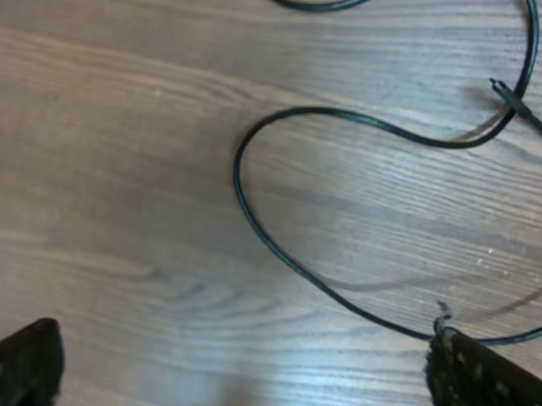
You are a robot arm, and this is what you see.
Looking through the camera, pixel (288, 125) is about 12.6 in away.
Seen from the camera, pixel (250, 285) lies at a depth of 13.6 in.
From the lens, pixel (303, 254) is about 13.3 in away.
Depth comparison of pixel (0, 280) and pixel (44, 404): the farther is pixel (0, 280).
